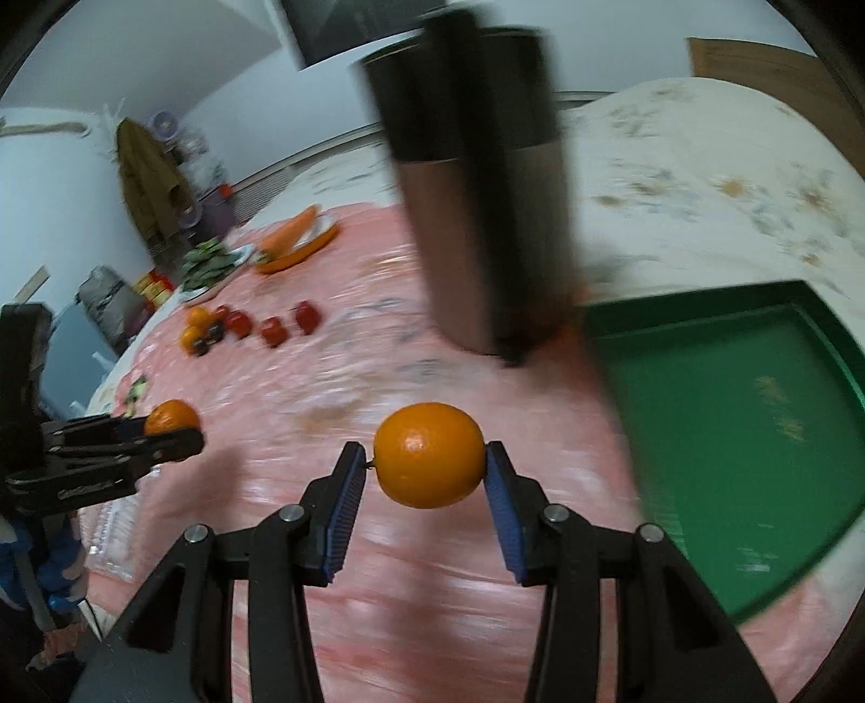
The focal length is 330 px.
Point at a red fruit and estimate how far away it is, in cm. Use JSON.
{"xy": [307, 316], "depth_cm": 32.1}
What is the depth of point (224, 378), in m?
0.312
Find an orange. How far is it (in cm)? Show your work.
Location: (431, 452)
Edge pixels: (374, 455), (485, 455)
Span in the image = 485 − 374 = 111 px
Actual span ≈ 3.7 cm
Depth = focal length × actual span ÷ span in the image = 330 × 3.7 ÷ 111 = 11.0 cm
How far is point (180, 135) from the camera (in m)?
1.362
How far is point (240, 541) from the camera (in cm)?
6.8
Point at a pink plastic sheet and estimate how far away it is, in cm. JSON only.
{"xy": [425, 616], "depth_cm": 11.8}
